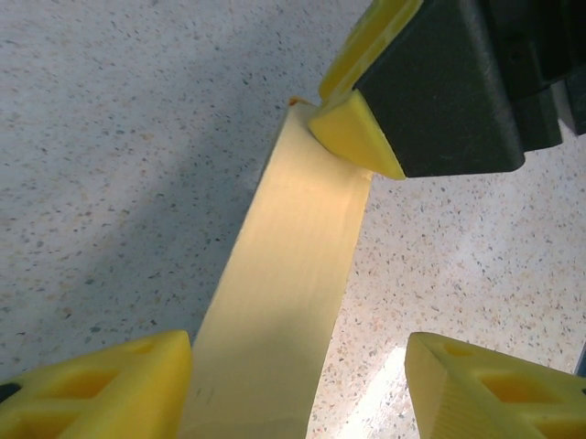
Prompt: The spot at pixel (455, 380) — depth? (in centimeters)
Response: 6.6 cm

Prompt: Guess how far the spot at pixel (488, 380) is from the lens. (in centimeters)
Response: 6.9 cm

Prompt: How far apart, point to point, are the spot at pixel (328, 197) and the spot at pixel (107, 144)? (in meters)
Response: 0.167 m

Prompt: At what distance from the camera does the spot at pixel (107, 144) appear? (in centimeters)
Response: 22.7 cm

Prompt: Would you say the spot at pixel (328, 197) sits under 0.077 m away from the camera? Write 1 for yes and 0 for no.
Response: 0

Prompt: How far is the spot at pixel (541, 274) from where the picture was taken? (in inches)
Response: 10.9 in

